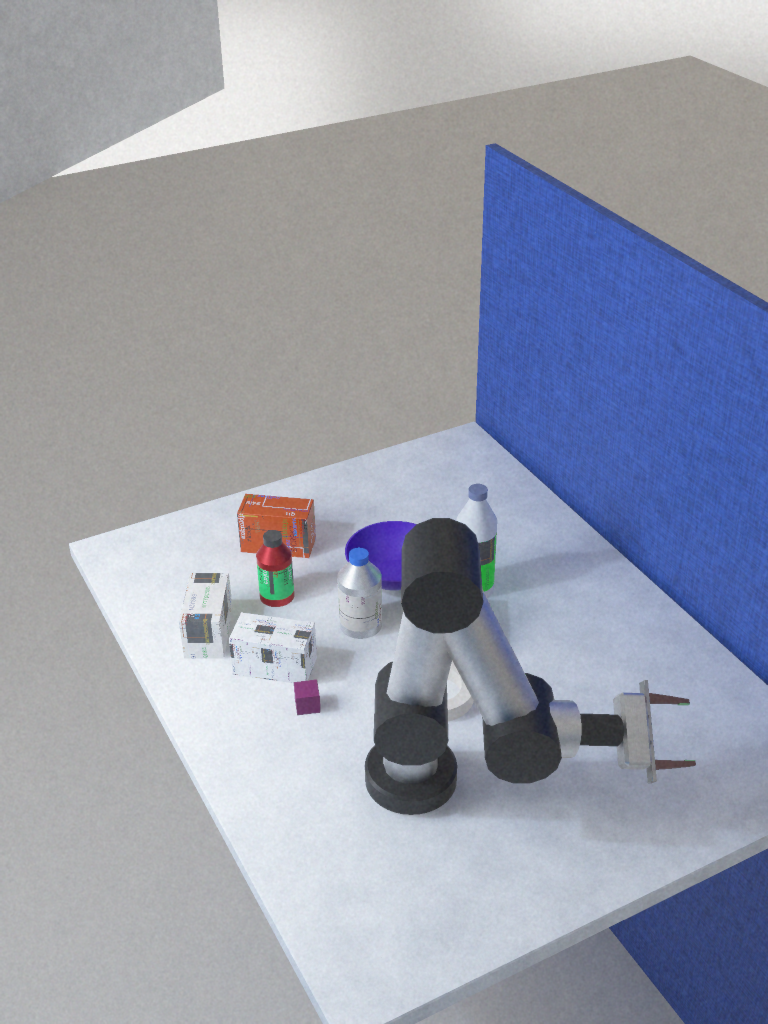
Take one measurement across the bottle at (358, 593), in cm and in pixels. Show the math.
Physical span ≈ 6.7 cm
Opposite edges: (338, 593), (381, 593)
Span in pixels = 381 - 338 = 43 px
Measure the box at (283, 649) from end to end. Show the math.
Physical span ≈ 13.2 cm
Opposite edges: (229, 642), (316, 654)
Span in pixels = sqrt((316 - 229)^2 + (654 - 642)^2) = 88 px
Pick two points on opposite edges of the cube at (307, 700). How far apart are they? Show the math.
Physical span ≈ 4.7 cm
Opposite edges: (305, 681), (309, 713)
Span in pixels = sqrt((309 - 305)^2 + (713 - 681)^2) = 32 px
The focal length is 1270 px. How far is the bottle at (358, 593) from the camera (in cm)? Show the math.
Distance = focal length * physical span / span in pixels = 1270 * 6.7 / 43 = 197.9 cm
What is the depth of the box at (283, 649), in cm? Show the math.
Distance = focal length * physical span / span in pixels = 1270 * 13.2 / 88 = 190.5 cm
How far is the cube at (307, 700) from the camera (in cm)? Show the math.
Distance = focal length * physical span / span in pixels = 1270 * 4.7 / 32 = 186.5 cm
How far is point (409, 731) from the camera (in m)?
1.638
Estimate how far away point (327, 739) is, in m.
1.835
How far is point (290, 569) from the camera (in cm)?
204.8
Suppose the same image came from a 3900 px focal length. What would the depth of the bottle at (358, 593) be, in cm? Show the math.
Distance = focal length * physical span / span in pixels = 3900 * 6.7 / 43 = 607.7 cm
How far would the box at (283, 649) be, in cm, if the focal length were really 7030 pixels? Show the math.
Distance = focal length * physical span / span in pixels = 7030 * 13.2 / 88 = 1054.5 cm
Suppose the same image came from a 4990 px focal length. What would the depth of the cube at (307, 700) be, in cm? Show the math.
Distance = focal length * physical span / span in pixels = 4990 * 4.7 / 32 = 732.9 cm
